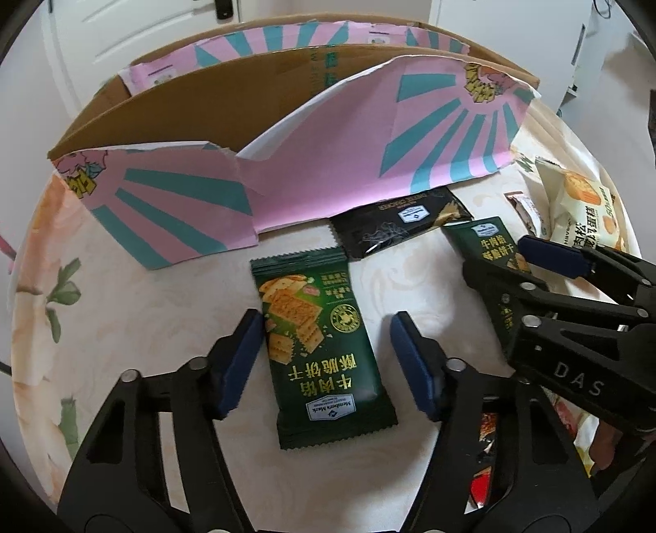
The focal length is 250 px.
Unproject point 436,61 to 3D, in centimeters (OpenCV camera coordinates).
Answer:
(5.1, -8.9, 8.6)

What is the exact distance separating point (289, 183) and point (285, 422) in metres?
0.113

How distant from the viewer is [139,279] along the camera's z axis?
0.435ft

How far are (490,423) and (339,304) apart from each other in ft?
0.322

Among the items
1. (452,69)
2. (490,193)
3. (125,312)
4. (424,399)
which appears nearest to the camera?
(424,399)

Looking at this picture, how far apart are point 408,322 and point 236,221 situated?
0.101 m

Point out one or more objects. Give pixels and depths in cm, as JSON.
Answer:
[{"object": "box", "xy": [287, 164], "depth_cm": 10.9}]

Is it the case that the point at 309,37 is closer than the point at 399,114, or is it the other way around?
the point at 399,114

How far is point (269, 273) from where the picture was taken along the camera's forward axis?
128mm

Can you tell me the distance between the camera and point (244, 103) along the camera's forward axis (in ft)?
0.260

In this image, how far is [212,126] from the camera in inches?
3.18

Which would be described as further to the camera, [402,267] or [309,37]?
[309,37]

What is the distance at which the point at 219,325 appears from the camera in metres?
0.120

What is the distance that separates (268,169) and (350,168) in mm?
45

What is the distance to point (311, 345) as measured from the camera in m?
0.107

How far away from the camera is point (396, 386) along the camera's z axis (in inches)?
4.14

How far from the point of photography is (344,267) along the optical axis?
0.427ft

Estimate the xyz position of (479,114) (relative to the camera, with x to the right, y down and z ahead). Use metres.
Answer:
(0.099, -0.089, 0.125)
